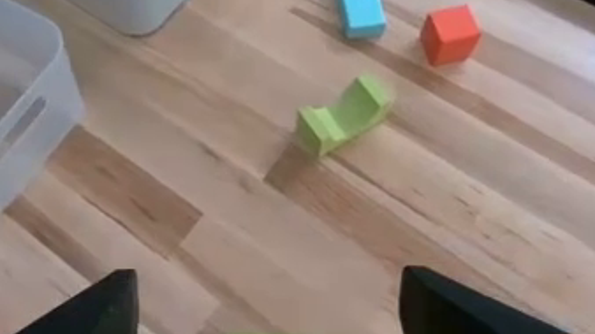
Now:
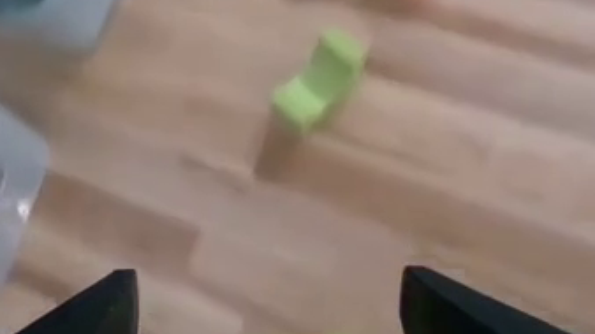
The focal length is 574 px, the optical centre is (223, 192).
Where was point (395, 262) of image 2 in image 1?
[372, 287]
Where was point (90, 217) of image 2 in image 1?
[102, 176]
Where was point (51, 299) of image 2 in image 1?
[41, 240]
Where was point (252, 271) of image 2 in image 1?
[239, 262]
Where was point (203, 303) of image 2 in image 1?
[185, 279]
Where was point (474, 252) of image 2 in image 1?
hidden
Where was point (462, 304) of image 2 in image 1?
on the gripper
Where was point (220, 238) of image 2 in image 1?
[218, 226]
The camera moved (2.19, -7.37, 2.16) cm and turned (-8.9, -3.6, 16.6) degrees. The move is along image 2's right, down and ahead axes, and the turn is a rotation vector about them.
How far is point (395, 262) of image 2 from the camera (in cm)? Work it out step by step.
Same point in image 1: (372, 287)
Lens distortion: small
Without the rotation = (372, 287) rotated by (8.9, 3.6, -16.6) degrees = (418, 147)
Shift in y = 147 − 262 = -115 px
Pixels from centre = 147 − 192 = -45 px
Depth = (focal length × move down − pixels from centre × move ahead) ÷ shift = (574 × (-7.37) − (-45) × 2.16) ÷ (-115) = (-4230.38 − (-97.2)) ÷ (-115) = -4133.18 ÷ (-115) = 35.9 cm
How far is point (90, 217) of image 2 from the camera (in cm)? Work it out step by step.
Same point in image 1: (102, 176)
Lens distortion: small
Without the rotation = (102, 176) rotated by (8.9, 3.6, -16.6) degrees = (125, 118)
Shift in y = 118 − 217 = -99 px
Pixels from centre = 118 − 192 = -74 px
Depth = (focal length × move down − pixels from centre × move ahead) ÷ shift = (574 × (-7.37) − (-74) × 2.16) ÷ (-99) = (-4230.38 − (-159.84)) ÷ (-99) = -4070.54 ÷ (-99) = 41.1 cm
